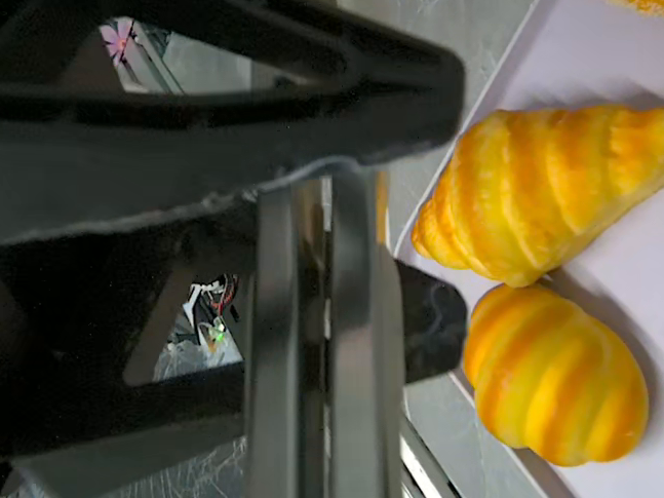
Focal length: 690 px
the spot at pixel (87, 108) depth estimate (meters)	0.081
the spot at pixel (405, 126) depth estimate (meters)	0.086
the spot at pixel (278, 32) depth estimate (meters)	0.096
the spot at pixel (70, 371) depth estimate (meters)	0.129
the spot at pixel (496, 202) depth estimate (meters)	0.319
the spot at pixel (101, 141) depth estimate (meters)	0.079
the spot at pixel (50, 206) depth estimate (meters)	0.082
